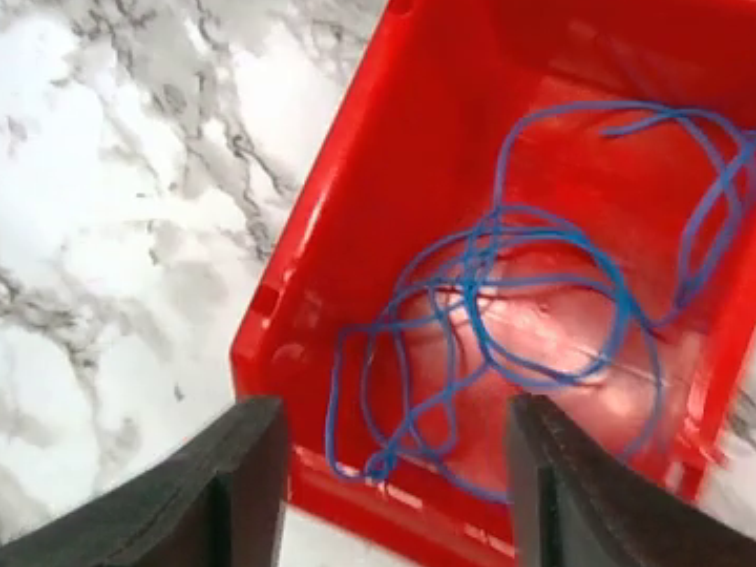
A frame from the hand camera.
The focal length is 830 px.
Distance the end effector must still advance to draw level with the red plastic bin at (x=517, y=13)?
About 15.0 centimeters
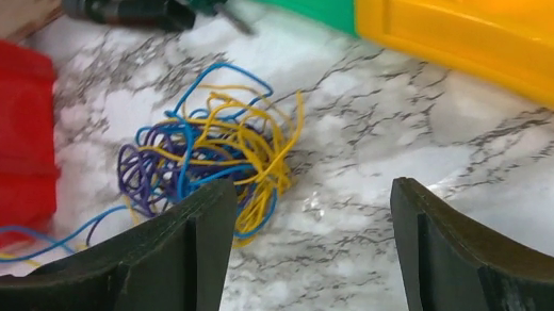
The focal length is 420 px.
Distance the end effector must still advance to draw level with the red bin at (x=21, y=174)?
About 9.7 centimeters
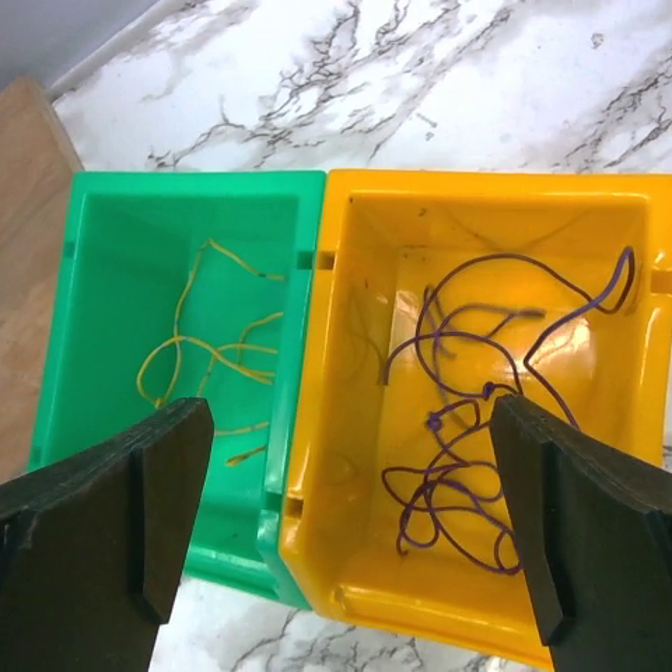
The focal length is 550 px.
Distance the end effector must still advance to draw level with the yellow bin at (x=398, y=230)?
About 10.5 centimeters
